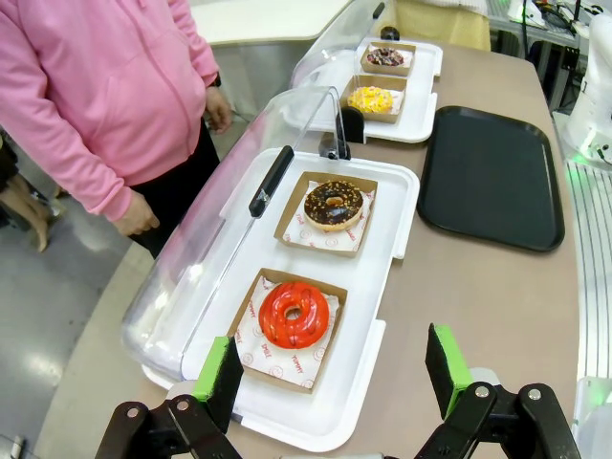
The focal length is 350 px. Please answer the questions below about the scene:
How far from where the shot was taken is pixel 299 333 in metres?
0.417

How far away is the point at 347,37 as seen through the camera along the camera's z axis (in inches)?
24.82

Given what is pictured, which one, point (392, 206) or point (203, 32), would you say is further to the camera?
point (203, 32)

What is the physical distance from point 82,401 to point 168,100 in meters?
1.535

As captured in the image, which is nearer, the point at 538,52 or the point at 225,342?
the point at 225,342

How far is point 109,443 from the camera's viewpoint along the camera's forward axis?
0.238 feet

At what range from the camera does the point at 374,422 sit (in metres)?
0.374

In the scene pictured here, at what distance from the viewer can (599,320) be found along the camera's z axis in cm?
49.6

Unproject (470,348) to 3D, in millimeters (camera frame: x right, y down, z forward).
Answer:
(218, 150, 406)

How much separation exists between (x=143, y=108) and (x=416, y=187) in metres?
0.531

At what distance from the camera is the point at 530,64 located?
80.1 centimetres

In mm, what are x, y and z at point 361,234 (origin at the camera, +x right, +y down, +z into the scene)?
(84, 0, 517)

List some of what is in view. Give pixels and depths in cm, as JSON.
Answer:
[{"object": "red donut", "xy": [294, 314], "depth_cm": 44.8}, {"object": "chocolate donut", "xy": [334, 205], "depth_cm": 54.1}, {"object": "lid", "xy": [230, 240], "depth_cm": 33.5}]

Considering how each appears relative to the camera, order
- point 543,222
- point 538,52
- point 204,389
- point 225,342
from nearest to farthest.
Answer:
point 204,389 < point 225,342 < point 543,222 < point 538,52

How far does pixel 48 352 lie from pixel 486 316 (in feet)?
6.896

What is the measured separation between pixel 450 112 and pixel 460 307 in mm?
453

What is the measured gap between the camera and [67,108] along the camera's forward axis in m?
0.506

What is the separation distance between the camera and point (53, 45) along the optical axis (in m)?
0.403
